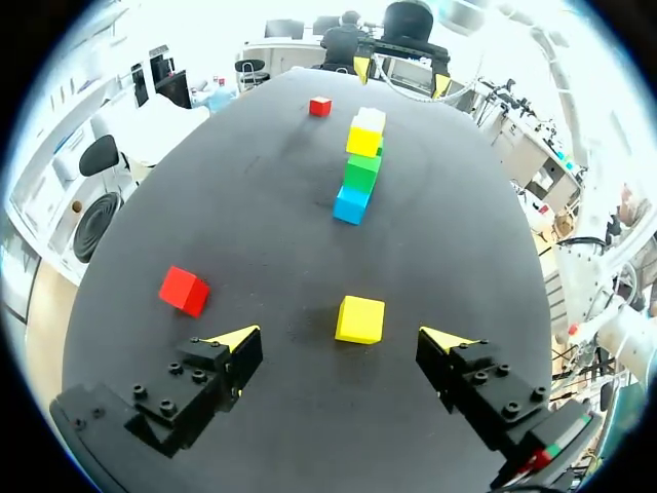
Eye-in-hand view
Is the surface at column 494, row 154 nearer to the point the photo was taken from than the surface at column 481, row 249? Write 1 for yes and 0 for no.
0
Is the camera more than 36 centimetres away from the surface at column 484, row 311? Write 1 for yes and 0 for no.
0
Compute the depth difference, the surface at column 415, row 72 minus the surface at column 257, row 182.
157.5 centimetres
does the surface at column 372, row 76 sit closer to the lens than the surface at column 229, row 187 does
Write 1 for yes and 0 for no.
0
